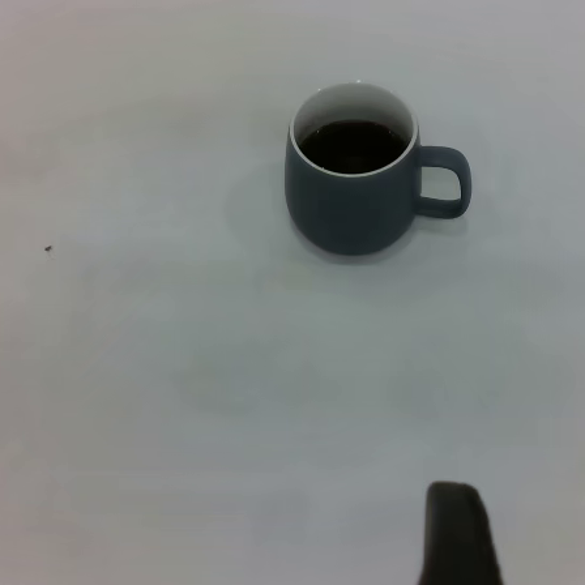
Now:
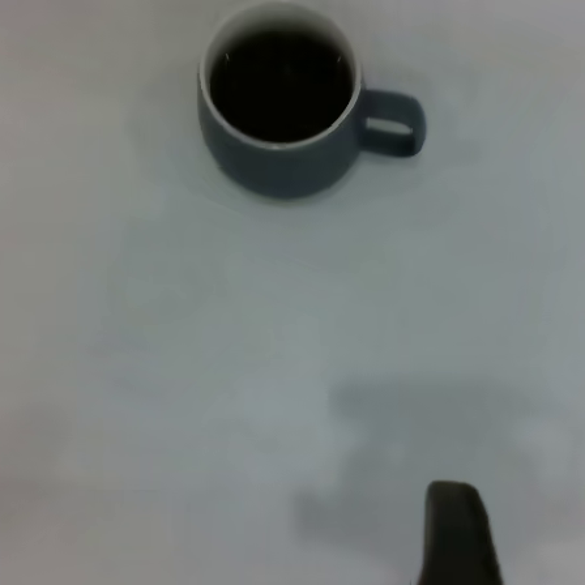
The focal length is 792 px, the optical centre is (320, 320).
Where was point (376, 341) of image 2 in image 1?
[440, 365]
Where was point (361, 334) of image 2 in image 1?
[426, 360]
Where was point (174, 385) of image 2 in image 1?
[260, 403]
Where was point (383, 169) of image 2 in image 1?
[434, 235]
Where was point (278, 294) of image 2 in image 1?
[350, 329]
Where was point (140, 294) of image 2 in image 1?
[231, 331]
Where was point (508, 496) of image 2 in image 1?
[581, 500]
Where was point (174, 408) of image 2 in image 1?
[260, 422]
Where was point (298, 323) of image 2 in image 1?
[369, 351]
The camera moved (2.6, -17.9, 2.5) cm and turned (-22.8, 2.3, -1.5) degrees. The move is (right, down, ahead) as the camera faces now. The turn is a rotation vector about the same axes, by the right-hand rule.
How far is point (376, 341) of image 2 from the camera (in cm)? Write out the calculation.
Same point in image 1: (440, 365)
Lens distortion: small
Corrected for the turn = (440, 365) rotated by (22.8, -2.3, 1.5) degrees = (416, 42)
Parallax in y = 42 - 341 = -299 px
Pixels from centre = 42 - 320 = -278 px
Depth = (focal length × move down - pixels from centre × move ahead) / parallax = (792 × (-17.9) - (-278) × 2.5) / (-299) = (-14176.8 - (-695)) / (-299) = -13481.8 / (-299) = 45.1 cm
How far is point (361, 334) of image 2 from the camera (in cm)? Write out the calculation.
Same point in image 1: (426, 360)
Lens distortion: small
Corrected for the turn = (426, 360) rotated by (22.8, -2.3, 1.5) degrees = (402, 36)
Parallax in y = 36 - 334 = -298 px
Pixels from centre = 36 - 320 = -284 px
Depth = (focal length × move down - pixels from centre × move ahead) / parallax = (792 × (-17.9) - (-284) × 2.5) / (-298) = (-14176.8 - (-710)) / (-298) = -13466.8 / (-298) = 45.2 cm
